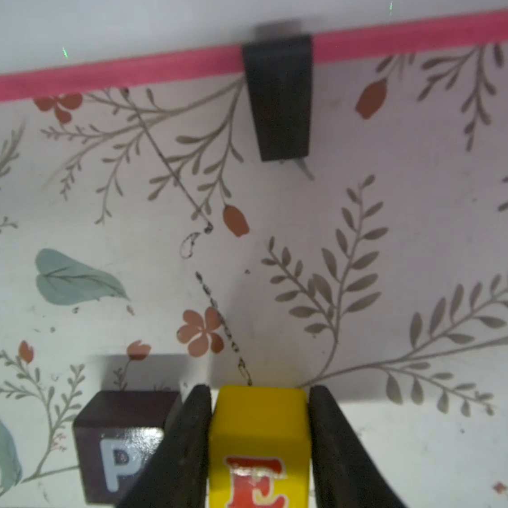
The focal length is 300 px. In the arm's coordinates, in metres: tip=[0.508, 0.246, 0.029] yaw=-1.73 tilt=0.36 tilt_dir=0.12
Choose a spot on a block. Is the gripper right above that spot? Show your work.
Block: pixel (259, 426)
Going straight down, the gripper lands at: (261, 407)
Error right in the picture ~ 0.001 m
Error up in the picture ~ 0.001 m
Picture right, in the arm's axes = (cos(yaw), sin(yaw)) = (cos(-1.73), sin(-1.73)) = (-0.159, -0.987)
Picture up, in the arm's axes = (-sin(yaw), cos(yaw)) = (0.987, -0.159)
Move = error right * picture right + error up * picture up = 0.001 * (-0.159, -0.987) + 0.001 * (0.987, -0.159) = (0.001, -0.001) m
Target = tip + move = (0.508, 0.246) + (0.001, -0.001) = (0.509, 0.245) m
Distance to move = sqrt(0.001**2 + (-0.001)**2) = 0.001 m
Lined up (within 0.02 m)? 0.001 < 0.02, so yes
